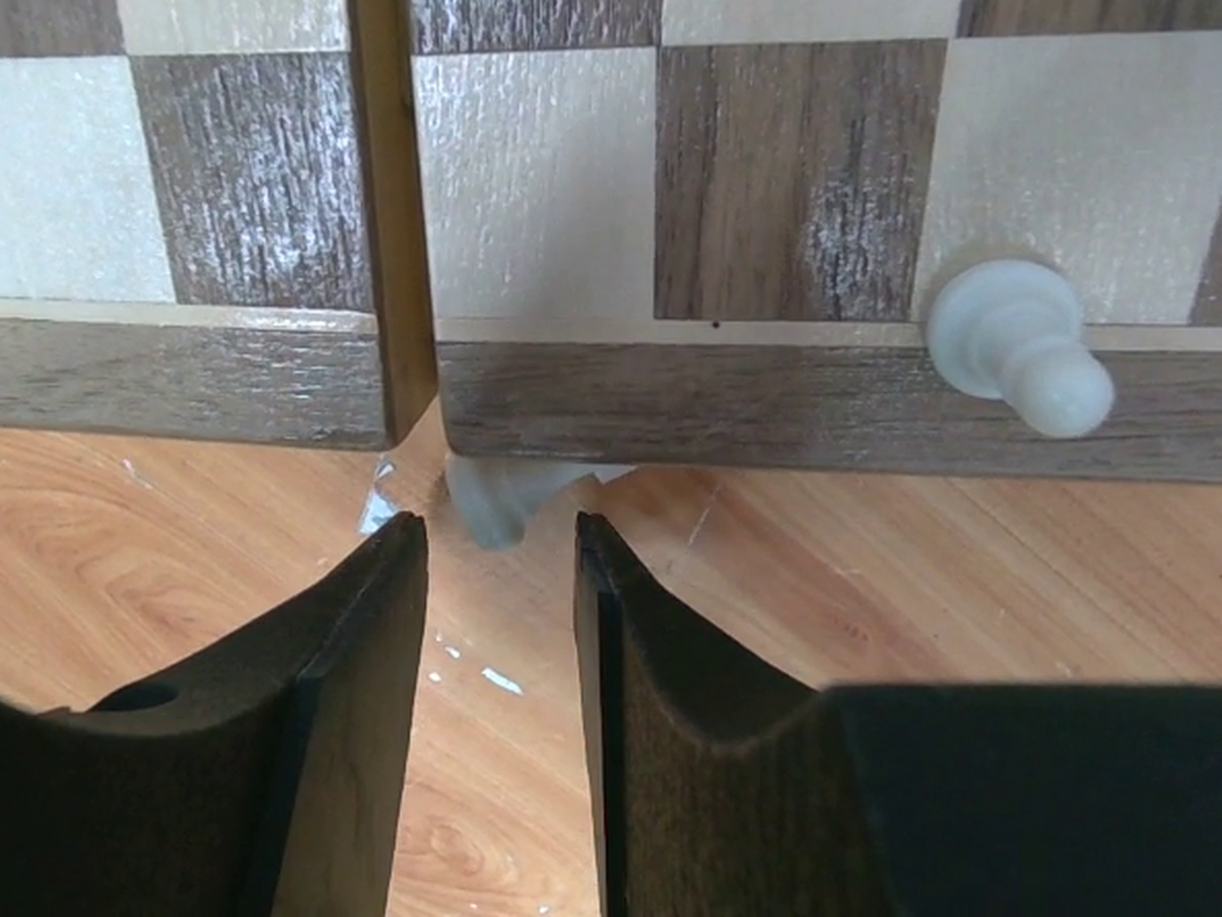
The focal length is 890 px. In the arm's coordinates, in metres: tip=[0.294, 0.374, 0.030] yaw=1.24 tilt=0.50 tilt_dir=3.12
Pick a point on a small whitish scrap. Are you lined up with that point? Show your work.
Small whitish scrap: at (493, 493)
Spot straight below the gripper: (500, 530)
Error right in the picture ≈ 0.000 m
Error up in the picture ≈ 0.007 m
Picture right, in the arm's axes = (cos(yaw), sin(yaw)) = (cos(1.24), sin(1.24)) = (0.325, 0.946)
Picture up, in the arm's axes = (-sin(yaw), cos(yaw)) = (-0.946, 0.325)
Move = error right · picture right + error up · picture up = 0.000 · (0.325, 0.946) + 0.007 · (-0.946, 0.325) = (-0.007, 0.002) m
Target = tip + move = (0.294, 0.374) + (-0.007, 0.002) = (0.287, 0.376) m
Distance to move = √((-0.007)² + 0.002²) = 0.007 m
Lined up (within 0.02 m)? 0.007 < 0.02, so yes
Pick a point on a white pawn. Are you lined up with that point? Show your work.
White pawn: at (1019, 351)
Spot straight below the gripper: (500, 530)
Error right in the picture ≈ 0.061 m
Error up in the picture ≈ 0.047 m
Picture right, in the arm's axes = (cos(yaw), sin(yaw)) = (cos(1.24), sin(1.24)) = (0.325, 0.946)
Picture up, in the arm's axes = (-sin(yaw), cos(yaw)) = (-0.946, 0.325)
Move = error right · picture right + error up · picture up = 0.061 · (0.325, 0.946) + 0.047 · (-0.946, 0.325) = (-0.025, 0.073) m
Target = tip + move = (0.294, 0.374) + (-0.025, 0.073) = (0.269, 0.447) m
Distance to move = √((-0.025)² + 0.073²) = 0.077 m
Lined up (within 0.02 m)? 0.077 ≥ 0.02, so no
